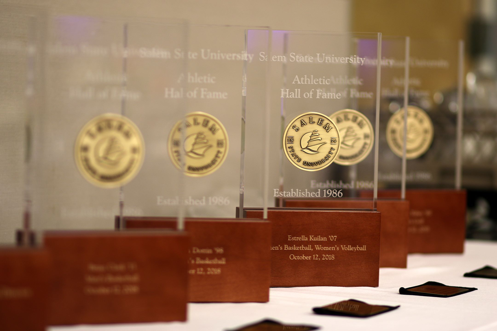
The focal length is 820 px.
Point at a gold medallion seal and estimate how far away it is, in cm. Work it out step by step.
Location: (109, 151)
Edge pixels: (102, 186), (117, 114)
Size in the image = √((117 − 102)² + (186 − 114)²) = 74 px
Physical size ≈ 5.8 cm
Depth = focal length × physical size / size in the image = 820 × 5.8 / 74 = 64.3 cm
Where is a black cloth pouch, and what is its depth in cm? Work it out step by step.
Location: (435, 290)
Edge pixels: (398, 290), (476, 289)
Size in the image = √((476 − 398)² + (290 − 289)²) = 78 px
Physical size ≈ 7.2 cm
Depth = focal length × physical size / size in the image = 820 × 7.2 / 78 = 75.7 cm
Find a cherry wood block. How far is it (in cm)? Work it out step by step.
Location: (222, 256)
Edge pixels: (125, 216), (268, 280)
Size in the image = √((268 − 125)² + (280 − 216)²) = 157 px
Physical size ≈ 13.4 cm
Depth = focal length × physical size / size in the image = 820 × 13.4 / 157 = 70.0 cm
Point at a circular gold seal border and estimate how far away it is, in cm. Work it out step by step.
Location: (84, 170)
Edge pixels: (105, 188), (111, 112)
Size in the image = √((111 − 105)² + (188 − 112)²) = 76 px
Physical size ≈ 5.9 cm
Depth = focal length × physical size / size in the image = 820 × 5.9 / 76 = 63.7 cm
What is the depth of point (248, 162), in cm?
75.6
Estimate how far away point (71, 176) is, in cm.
63.9
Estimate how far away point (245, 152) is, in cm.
75.6
